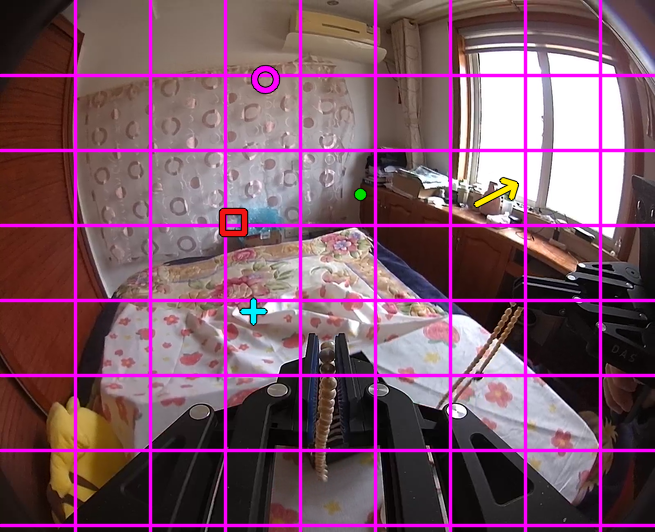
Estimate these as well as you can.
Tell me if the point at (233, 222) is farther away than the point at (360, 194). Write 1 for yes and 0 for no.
0
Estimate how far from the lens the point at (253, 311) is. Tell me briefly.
Relative to the camera, the point at (253, 311) sits at a depth of 93 centimetres.
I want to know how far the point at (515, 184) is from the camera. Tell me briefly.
Relative to the camera, the point at (515, 184) sits at a depth of 137 centimetres.
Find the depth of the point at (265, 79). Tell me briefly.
The distance between the lens and the point at (265, 79) is 145 centimetres.
